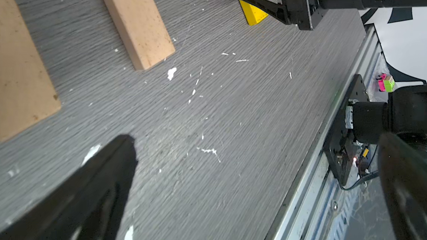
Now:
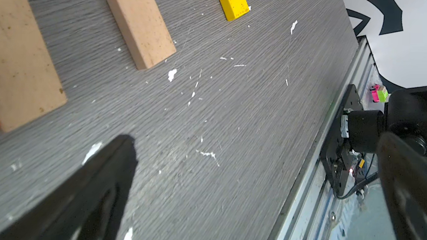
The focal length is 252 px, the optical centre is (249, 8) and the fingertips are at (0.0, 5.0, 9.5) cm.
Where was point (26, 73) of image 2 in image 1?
[17, 81]
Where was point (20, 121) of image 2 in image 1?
[14, 130]
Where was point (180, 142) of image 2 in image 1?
[181, 140]
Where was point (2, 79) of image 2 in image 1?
out of view
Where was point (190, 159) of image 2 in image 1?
[191, 157]
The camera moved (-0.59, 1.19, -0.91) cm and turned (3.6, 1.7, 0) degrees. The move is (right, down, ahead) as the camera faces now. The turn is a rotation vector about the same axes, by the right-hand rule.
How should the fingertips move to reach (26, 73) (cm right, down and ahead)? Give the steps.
Same point in image 1: (17, 81)
Lens distortion: small
Corrected for the turn = (17, 81) rotated by (-3.6, -1.7, 0) degrees = (-2, 101)
Shift in x = -2 - 26 = -28 px
Pixels from centre = -2 - 249 = -251 px
Depth = (focal length · move right - pixels from centre · move ahead) / shift = (252 · (-0.59) - (-251) · (-0.91)) / (-28) = (-148.68 - 228.41) / (-28) = -377.09 / (-28) = 13.5 cm
Right of the camera ≈ -12.0 cm
Down from the camera ≈ 3.3 cm
From the fingertips = (right, down, depth) - fingertips = (-12.0, 3.3, 13.5) - (0.0, 5.0, 9.5) = (-12.0, -1.7, 4.0) cm
Would closing now pinch that exact spot? no
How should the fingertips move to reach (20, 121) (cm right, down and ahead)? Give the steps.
Same point in image 1: (14, 130)
Lens distortion: small
Corrected for the turn = (14, 130) rotated by (-3.6, -1.7, 0) degrees = (-9, 154)
Shift in y = 154 - 121 = 33 px
Pixels from centre = 154 - 8 = 146 px
Depth = (focal length · move down - pixels from centre · move ahead) / shift = (252 · 1.19 - 146 · (-0.91)) / 33 = (299.88 - (-132.86)) / 33 = 432.74 / 33 = 13.1 cm
Right of the camera ≈ -11.9 cm
Down from the camera ≈ 5.6 cm
From the fingertips = (right, down, depth) - fingertips = (-11.9, 5.6, 13.1) - (0.0, 5.0, 9.5) = (-11.9, 0.6, 3.6) cm
Would closing now pinch that exact spot? no
